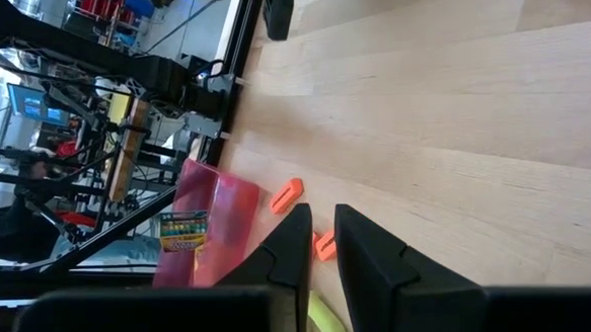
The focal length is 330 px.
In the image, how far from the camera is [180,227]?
1.669 ft

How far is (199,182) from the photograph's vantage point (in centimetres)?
60.2

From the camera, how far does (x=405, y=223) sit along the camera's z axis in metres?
0.279

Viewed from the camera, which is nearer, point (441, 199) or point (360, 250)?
point (360, 250)

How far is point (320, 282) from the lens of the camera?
346 mm

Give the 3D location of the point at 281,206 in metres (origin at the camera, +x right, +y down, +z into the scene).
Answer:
(-0.018, 0.052, 0.418)

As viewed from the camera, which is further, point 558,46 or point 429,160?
point 429,160

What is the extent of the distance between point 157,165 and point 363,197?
3.148m

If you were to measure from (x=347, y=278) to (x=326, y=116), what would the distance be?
1.049ft

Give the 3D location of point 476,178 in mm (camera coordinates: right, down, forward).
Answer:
(133, 9, 239)

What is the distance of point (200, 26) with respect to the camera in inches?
163.95

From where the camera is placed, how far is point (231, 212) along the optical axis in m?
0.481

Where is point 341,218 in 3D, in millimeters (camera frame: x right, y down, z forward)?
(13, 15, 97)

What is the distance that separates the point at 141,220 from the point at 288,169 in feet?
1.008

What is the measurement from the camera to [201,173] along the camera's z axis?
1.971 ft

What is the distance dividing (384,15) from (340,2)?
9.7 centimetres

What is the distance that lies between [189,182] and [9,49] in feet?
1.043

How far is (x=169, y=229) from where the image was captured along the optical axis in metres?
0.504

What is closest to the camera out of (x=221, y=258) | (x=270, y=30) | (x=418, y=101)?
(x=418, y=101)

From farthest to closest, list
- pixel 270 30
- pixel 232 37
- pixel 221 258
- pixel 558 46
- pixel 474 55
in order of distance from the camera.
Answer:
pixel 232 37, pixel 221 258, pixel 270 30, pixel 474 55, pixel 558 46

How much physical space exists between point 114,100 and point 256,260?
2.395 meters

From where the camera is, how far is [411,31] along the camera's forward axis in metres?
0.319

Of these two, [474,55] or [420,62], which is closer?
[474,55]
